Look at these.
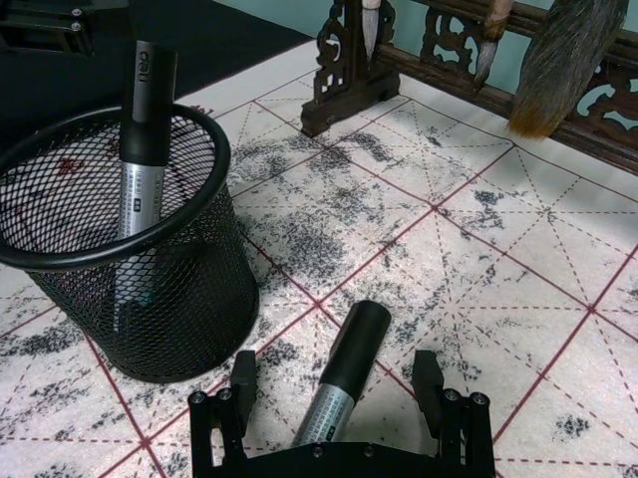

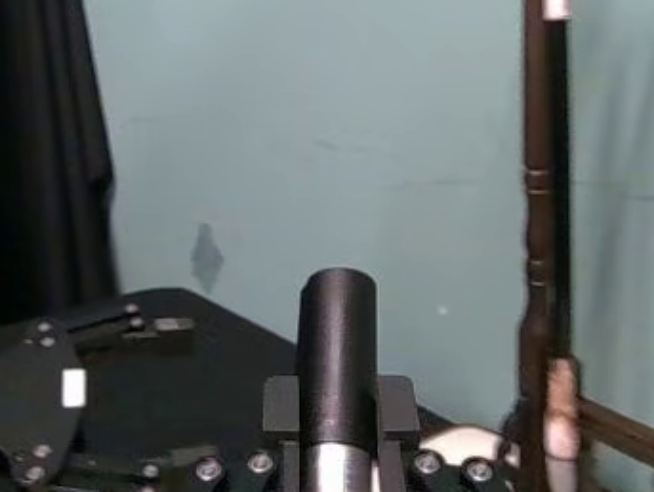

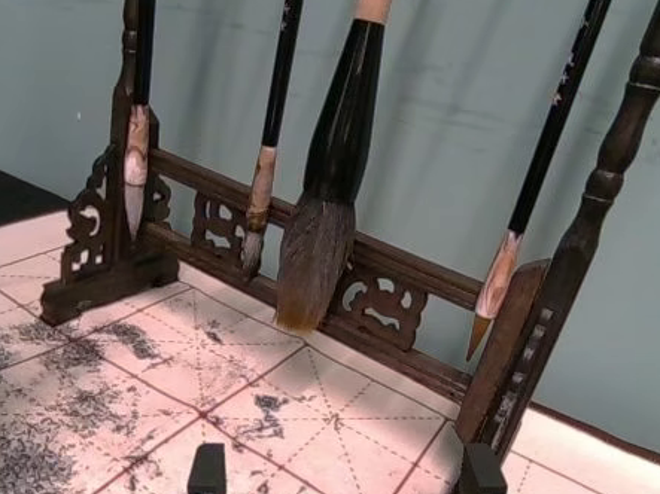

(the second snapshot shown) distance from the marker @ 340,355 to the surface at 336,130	43.9cm
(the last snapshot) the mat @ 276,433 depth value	29.8cm
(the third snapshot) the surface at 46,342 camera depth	32.8cm
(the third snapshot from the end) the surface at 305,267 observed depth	22.8cm
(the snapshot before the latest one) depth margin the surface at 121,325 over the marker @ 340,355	20.0cm
